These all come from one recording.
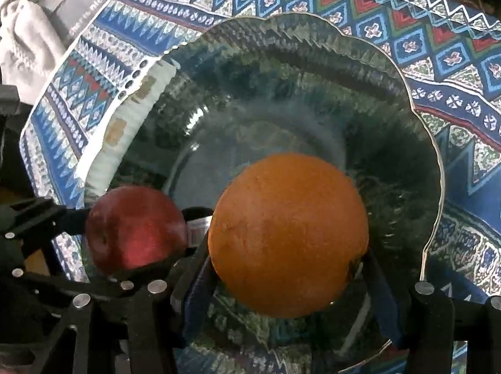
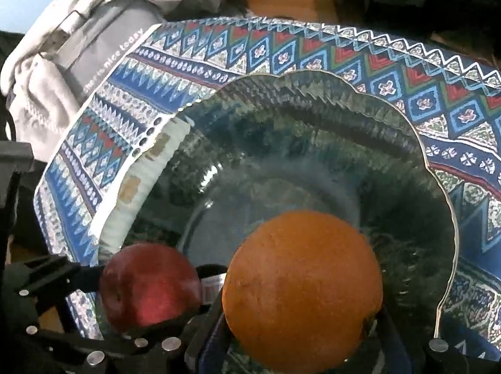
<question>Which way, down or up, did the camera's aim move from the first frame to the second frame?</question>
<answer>Up.</answer>
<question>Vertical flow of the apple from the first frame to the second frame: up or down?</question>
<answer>Down.</answer>
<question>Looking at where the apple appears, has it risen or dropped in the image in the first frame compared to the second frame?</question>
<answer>Risen.</answer>
